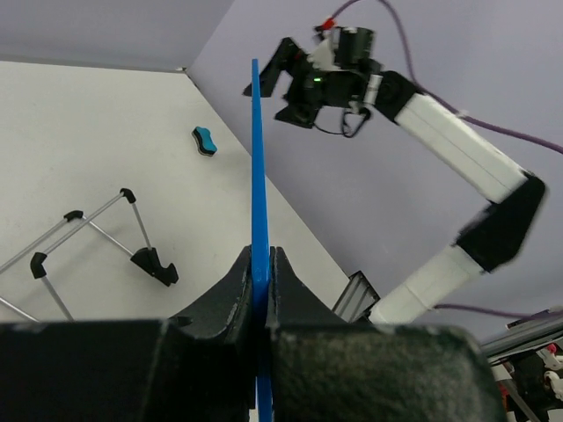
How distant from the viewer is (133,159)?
62.4cm

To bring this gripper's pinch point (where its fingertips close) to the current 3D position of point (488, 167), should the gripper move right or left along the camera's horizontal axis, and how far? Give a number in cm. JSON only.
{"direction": "right", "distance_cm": 27.7}

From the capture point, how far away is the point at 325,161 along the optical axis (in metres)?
0.873

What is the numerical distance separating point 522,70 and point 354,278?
571 mm

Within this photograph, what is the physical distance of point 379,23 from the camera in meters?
0.726

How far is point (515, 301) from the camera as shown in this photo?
758 millimetres

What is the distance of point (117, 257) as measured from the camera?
49.6 cm

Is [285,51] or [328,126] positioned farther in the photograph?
[328,126]

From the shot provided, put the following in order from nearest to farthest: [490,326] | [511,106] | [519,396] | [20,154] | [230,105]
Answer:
[20,154], [511,106], [490,326], [230,105], [519,396]

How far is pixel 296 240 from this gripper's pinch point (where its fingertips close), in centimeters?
68.0

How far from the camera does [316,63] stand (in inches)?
22.77

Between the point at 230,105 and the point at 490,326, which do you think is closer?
the point at 490,326

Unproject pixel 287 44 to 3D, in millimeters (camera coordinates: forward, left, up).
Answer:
(571, -13, 283)

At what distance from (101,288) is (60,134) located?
0.887ft

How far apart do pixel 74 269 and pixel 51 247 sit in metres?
0.039

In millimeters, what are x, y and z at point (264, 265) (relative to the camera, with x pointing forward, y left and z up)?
(114, 5, -17)

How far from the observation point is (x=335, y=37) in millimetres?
534

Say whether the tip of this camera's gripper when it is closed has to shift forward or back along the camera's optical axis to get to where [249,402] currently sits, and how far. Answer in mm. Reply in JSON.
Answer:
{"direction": "back", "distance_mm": 64}

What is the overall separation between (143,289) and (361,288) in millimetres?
574

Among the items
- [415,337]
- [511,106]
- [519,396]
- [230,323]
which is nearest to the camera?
[415,337]

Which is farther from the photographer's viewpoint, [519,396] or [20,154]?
[519,396]

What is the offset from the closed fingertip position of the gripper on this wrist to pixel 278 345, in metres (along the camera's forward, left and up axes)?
(-0.116, -0.005, 0.004)

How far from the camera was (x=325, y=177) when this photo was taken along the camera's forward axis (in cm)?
88.6

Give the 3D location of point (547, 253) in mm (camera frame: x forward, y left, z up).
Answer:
(703, -551, -80)

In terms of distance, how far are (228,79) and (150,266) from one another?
0.615m

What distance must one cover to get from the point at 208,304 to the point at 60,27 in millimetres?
751

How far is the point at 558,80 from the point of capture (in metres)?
0.622
